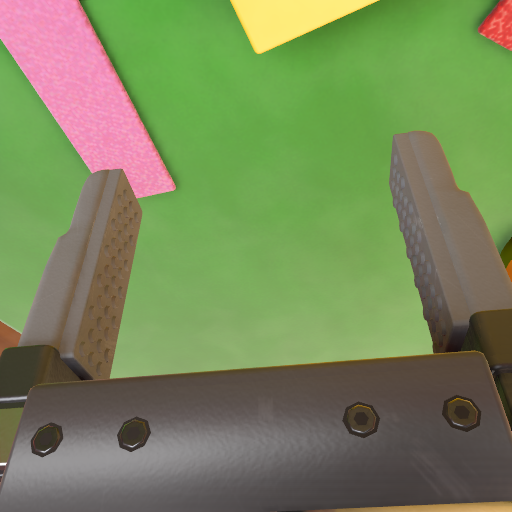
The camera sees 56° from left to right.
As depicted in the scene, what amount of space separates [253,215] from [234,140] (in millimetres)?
56

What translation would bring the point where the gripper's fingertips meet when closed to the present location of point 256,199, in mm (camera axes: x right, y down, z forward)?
(0, -12, 154)

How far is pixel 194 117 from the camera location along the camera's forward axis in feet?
0.788

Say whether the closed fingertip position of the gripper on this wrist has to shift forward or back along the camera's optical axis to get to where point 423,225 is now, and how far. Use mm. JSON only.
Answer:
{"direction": "back", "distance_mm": 30}

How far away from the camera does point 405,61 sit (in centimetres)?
21.9

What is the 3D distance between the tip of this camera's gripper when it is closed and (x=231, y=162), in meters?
0.137

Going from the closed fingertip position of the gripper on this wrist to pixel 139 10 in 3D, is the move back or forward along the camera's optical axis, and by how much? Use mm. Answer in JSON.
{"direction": "forward", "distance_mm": 72}

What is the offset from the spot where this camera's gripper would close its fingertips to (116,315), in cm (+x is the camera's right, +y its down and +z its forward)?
(-3.3, 3.5, -1.6)

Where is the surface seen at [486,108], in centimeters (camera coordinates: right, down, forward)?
(11.3, -7.3, 23.8)

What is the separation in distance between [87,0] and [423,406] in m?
0.204

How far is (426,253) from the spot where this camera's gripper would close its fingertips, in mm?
51

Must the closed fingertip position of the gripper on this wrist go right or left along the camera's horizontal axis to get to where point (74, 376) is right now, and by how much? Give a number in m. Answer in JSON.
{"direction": "left", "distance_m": 0.037}

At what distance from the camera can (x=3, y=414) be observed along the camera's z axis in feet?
0.270

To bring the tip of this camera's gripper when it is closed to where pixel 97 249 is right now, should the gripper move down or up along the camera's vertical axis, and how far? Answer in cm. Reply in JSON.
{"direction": "down", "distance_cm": 2.0}

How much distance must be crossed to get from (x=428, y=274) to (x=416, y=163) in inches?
1.13

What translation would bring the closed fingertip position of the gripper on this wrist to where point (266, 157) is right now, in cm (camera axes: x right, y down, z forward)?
(0.5, -3.1, 13.1)

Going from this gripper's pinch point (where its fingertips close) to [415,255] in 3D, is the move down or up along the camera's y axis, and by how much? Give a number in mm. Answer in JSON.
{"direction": "down", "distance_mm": 21}

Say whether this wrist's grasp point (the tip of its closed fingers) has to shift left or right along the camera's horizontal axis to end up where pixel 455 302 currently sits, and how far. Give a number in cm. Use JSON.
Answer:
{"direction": "right", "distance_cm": 3.5}

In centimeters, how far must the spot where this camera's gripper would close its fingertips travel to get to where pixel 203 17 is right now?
11.1

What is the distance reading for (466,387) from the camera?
6.5cm
